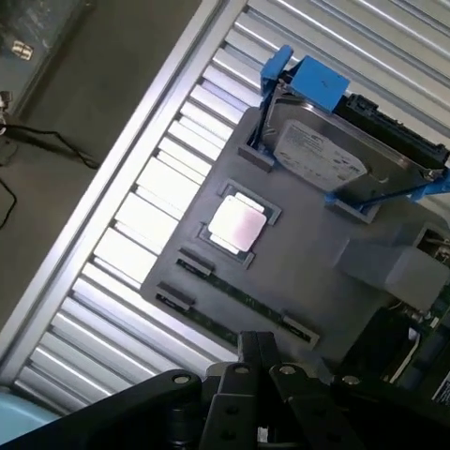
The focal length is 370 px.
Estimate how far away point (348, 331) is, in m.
0.337
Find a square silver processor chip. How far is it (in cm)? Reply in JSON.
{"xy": [238, 222], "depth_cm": 32.8}
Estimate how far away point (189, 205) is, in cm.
34.5
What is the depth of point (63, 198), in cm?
123.0
